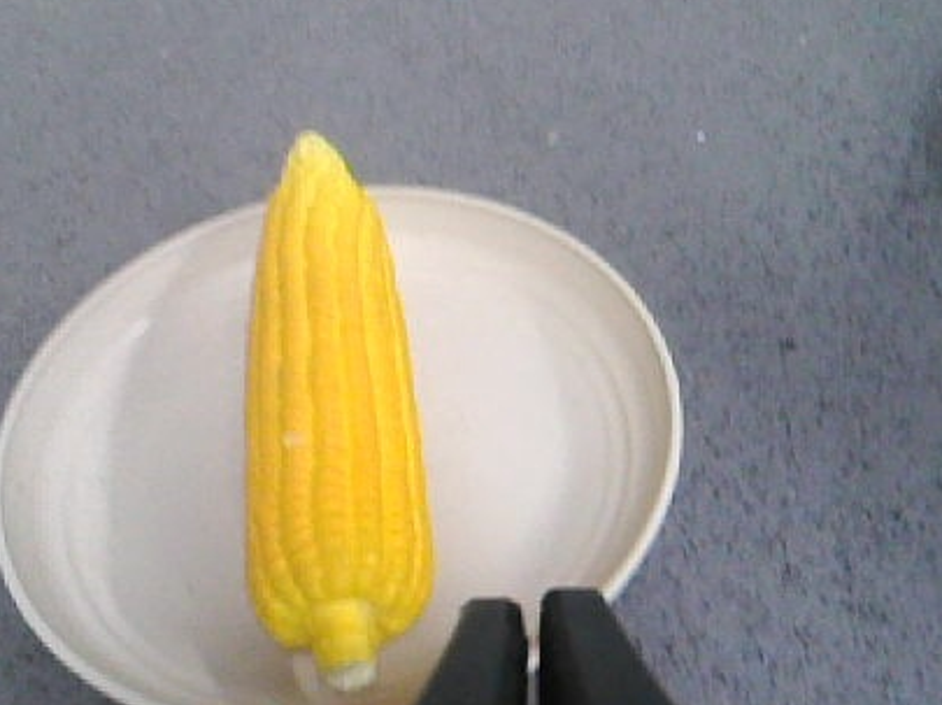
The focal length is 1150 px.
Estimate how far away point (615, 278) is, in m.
0.36
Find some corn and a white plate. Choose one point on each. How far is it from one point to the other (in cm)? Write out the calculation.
Corn: at (338, 506), depth ≈ 29.0 cm
White plate: at (545, 382), depth ≈ 36.4 cm
Difference across the image ≈ 6.2 cm
Depth difference = 36.4 − 29.0 = 7.4 cm
Distance = √(difference across the image² + depth difference²) = √(6.2² + 7.4²) = 9.7 cm
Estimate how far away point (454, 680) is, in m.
0.10
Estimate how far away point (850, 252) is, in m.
0.41
